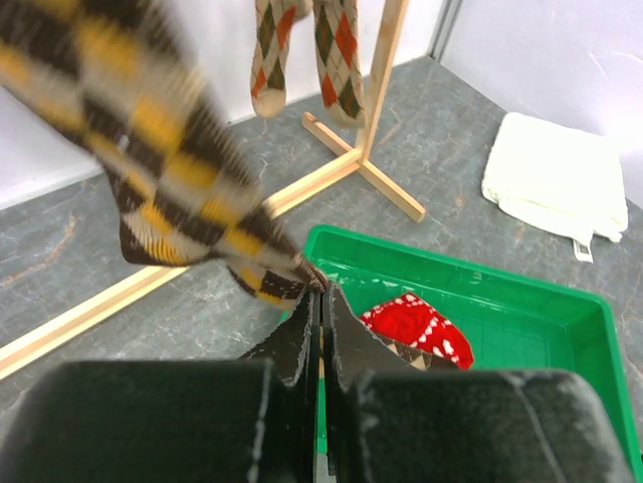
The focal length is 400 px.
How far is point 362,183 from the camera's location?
62.1 centimetres

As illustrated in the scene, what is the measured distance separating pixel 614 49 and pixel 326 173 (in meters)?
0.518

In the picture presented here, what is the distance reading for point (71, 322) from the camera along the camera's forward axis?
413 millimetres

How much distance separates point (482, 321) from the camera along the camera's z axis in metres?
0.502

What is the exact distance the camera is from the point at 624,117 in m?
0.661

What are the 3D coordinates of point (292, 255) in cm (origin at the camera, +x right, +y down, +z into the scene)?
(-1.1, 0.4, 12.9)

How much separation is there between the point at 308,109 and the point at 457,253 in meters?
0.370

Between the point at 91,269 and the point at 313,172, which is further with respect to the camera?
the point at 313,172

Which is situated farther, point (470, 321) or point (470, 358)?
point (470, 321)

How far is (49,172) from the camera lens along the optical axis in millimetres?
552

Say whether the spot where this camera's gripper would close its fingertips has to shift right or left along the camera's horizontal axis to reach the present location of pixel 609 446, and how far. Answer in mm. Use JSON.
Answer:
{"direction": "right", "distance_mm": 24}

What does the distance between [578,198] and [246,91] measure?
560mm

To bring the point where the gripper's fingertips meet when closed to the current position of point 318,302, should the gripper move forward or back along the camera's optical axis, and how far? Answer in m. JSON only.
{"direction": "back", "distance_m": 0.029}

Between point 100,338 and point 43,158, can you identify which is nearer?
point 100,338

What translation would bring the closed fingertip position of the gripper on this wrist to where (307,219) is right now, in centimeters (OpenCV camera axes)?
(-2.6, -5.2, 42.0)

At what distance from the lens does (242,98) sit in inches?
26.46

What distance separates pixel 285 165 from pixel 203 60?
195mm

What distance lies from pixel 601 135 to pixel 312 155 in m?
0.522

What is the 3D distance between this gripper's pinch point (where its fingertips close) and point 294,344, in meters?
0.062

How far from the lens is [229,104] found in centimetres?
66.5

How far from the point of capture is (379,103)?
528 mm

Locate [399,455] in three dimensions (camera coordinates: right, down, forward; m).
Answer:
(0.005, 0.016, 0.029)

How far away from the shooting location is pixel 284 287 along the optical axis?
151 mm

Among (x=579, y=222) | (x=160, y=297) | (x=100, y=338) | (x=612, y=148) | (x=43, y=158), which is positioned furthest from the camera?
(x=612, y=148)

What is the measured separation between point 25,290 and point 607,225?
31.56 inches

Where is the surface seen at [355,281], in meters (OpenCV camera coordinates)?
(0.036, 0.050, 0.516)

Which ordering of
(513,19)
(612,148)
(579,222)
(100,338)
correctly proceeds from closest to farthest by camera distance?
1. (100,338)
2. (579,222)
3. (612,148)
4. (513,19)
